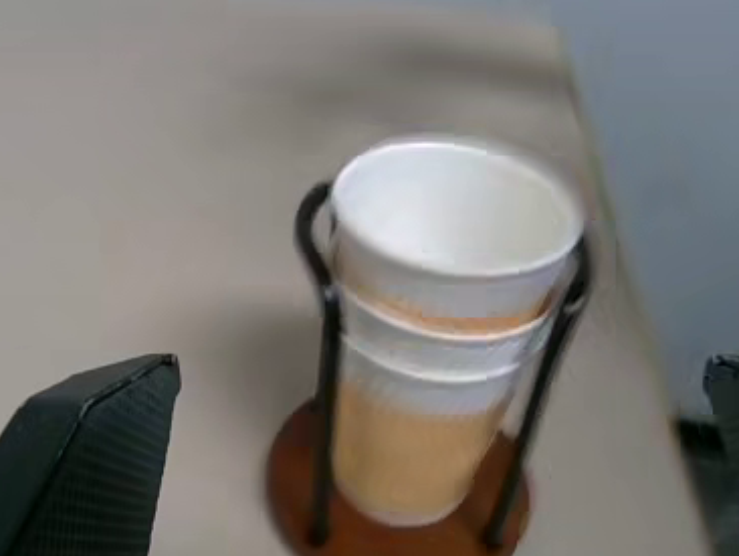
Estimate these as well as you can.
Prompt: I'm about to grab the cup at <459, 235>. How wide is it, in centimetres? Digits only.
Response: 7.2

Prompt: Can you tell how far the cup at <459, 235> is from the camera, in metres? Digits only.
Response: 0.262

